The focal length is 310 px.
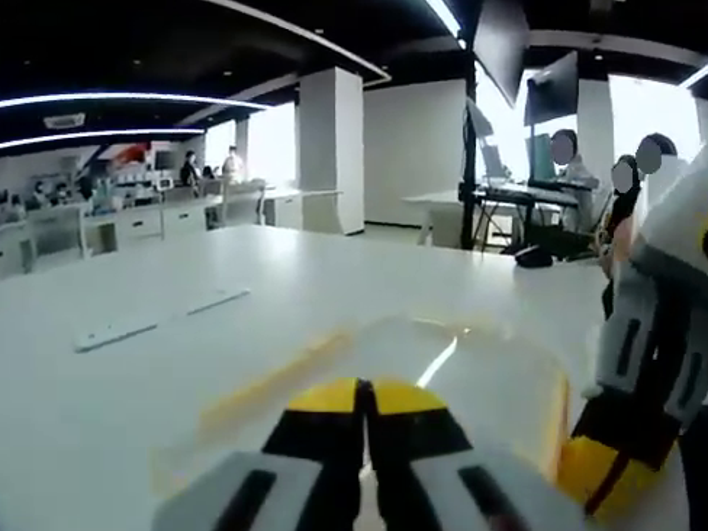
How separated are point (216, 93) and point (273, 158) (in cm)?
173.3

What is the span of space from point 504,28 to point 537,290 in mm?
753

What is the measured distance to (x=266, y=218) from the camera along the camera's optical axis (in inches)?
119.91

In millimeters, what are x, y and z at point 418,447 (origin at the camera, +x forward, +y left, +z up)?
(65, -15, -46)

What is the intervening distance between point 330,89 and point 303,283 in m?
4.538

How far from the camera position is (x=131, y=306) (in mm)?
399

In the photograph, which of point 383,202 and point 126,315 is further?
point 383,202

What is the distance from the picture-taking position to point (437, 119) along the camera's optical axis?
434.4 cm

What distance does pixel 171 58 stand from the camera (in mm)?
2888

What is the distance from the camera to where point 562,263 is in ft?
1.886

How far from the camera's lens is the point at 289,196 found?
3119 millimetres

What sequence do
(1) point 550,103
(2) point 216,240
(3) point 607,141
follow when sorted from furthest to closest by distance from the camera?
(3) point 607,141, (1) point 550,103, (2) point 216,240

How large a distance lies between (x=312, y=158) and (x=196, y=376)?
467.5 cm

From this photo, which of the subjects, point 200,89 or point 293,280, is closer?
point 293,280

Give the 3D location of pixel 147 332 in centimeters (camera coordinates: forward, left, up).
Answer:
(33.1, 27.3, -9.6)

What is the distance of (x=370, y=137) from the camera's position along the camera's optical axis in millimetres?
4945

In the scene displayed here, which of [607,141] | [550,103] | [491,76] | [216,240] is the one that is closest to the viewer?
[491,76]

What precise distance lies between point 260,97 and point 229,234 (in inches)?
211.88

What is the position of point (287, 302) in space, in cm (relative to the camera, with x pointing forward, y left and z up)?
(45.0, 9.9, -5.6)

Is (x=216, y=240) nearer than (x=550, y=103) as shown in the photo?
Yes

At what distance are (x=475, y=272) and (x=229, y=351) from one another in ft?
1.492

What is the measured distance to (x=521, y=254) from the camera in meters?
0.584

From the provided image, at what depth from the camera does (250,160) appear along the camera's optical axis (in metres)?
5.630
